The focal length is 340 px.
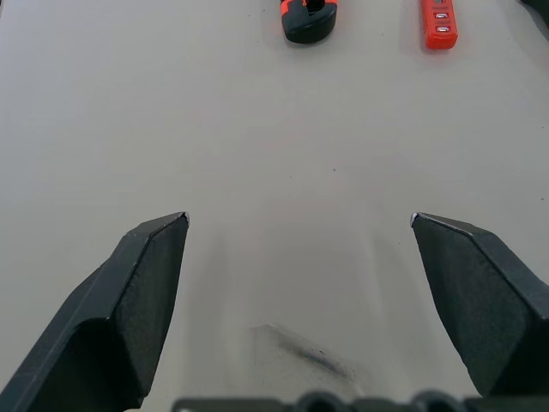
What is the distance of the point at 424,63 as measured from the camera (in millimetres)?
210

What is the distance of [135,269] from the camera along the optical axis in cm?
6.6

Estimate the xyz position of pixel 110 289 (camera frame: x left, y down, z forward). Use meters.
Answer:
(0.030, 0.015, 0.061)

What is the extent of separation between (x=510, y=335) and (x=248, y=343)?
0.11 metres

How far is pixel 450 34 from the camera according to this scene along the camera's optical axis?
203 millimetres

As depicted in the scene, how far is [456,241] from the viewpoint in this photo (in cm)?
7.8

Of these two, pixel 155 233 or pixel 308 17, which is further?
pixel 308 17

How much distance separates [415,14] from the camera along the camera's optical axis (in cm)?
22.9

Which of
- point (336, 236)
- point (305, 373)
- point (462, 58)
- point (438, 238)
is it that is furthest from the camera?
point (462, 58)

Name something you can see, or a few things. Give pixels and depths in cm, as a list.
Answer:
- screwdriver handle [309, 20]: 20.9 cm
- orange screwdriver [439, 23]: 20.7 cm

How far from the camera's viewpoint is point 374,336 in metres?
0.14

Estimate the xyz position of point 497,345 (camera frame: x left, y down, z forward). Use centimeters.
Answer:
(-4.3, 2.6, 6.5)

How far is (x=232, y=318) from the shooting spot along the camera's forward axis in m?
0.15

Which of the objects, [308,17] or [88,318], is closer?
[88,318]

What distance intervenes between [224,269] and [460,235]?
0.352ft

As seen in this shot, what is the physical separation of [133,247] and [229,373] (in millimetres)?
94

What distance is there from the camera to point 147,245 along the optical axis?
0.235 feet
